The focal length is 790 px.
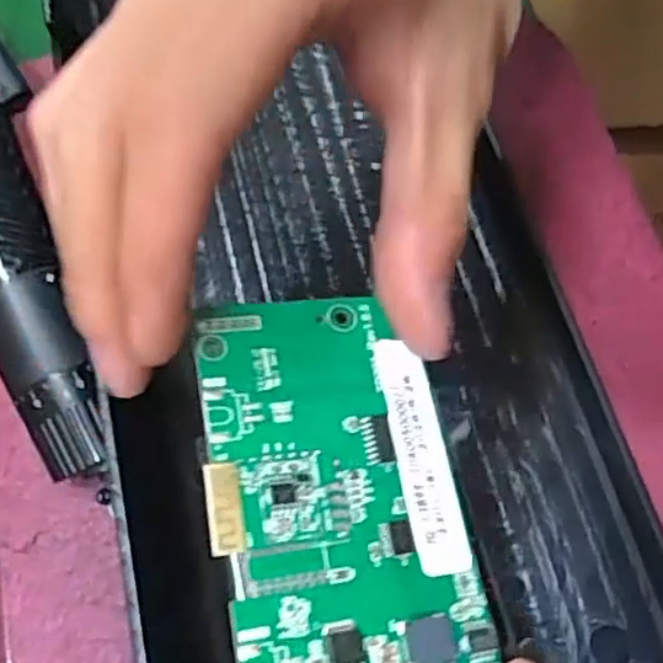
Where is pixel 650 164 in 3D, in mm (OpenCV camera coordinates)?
(252, -132, 618)

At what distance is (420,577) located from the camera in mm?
148

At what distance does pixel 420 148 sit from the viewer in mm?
160

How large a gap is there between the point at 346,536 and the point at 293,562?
1.1cm

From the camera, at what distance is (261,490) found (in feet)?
0.485

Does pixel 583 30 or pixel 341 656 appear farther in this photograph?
pixel 583 30

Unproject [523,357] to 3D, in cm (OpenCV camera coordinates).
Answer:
(6.2, 0.8, 25.1)

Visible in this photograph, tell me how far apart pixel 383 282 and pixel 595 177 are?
0.150 meters

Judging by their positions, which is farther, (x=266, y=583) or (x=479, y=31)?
(x=479, y=31)

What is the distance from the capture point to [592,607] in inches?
8.76

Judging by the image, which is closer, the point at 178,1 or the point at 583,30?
the point at 178,1

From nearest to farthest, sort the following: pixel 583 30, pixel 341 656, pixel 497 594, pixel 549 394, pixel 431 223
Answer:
pixel 341 656 → pixel 431 223 → pixel 497 594 → pixel 549 394 → pixel 583 30

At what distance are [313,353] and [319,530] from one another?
37 millimetres

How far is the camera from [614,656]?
21.6 cm

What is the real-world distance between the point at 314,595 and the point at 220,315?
0.059 meters

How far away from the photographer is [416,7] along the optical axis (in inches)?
6.06

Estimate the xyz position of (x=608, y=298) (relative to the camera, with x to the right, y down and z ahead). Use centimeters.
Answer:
(9.2, -1.1, 26.0)

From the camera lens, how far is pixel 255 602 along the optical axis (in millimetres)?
140

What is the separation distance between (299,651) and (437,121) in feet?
0.347

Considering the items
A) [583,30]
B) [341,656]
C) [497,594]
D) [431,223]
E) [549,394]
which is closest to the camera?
[341,656]

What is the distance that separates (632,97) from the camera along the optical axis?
1.740 ft

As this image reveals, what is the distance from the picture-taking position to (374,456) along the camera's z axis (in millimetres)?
157

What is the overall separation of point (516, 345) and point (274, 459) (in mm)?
125
